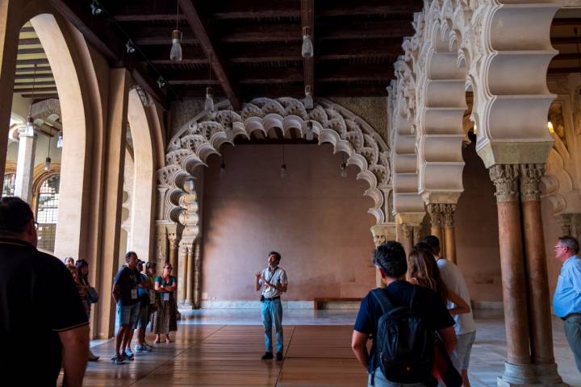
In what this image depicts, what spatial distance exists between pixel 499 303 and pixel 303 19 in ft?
33.2

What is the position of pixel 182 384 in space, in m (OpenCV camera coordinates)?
(-1.00, 1.76, 4.52)

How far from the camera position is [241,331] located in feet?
27.1

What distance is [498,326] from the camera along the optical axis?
30.9ft

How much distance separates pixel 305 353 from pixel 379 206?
473 cm

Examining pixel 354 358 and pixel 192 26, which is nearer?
pixel 354 358

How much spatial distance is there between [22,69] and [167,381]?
766cm

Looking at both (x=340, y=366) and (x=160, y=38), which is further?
(x=160, y=38)

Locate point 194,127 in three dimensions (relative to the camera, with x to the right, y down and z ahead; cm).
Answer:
(-208, -143, 1066)

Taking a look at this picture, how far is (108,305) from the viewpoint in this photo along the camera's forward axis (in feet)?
24.0

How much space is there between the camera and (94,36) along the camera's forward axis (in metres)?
7.06

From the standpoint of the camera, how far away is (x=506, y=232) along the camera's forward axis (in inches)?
170

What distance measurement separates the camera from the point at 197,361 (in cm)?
559

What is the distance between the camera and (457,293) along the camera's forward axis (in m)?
3.27

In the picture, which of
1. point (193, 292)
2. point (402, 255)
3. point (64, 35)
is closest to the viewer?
point (402, 255)

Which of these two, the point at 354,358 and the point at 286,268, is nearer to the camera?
the point at 354,358

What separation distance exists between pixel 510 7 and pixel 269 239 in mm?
11183

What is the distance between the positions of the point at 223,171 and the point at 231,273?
3039 mm

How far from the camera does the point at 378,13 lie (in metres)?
7.14

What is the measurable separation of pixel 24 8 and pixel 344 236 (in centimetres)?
1054

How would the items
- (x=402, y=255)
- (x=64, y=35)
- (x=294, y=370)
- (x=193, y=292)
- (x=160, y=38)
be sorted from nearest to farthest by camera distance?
1. (x=402, y=255)
2. (x=294, y=370)
3. (x=64, y=35)
4. (x=160, y=38)
5. (x=193, y=292)

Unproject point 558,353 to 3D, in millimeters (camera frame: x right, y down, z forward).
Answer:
(3441, 2061, 6289)

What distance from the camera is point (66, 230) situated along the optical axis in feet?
23.0
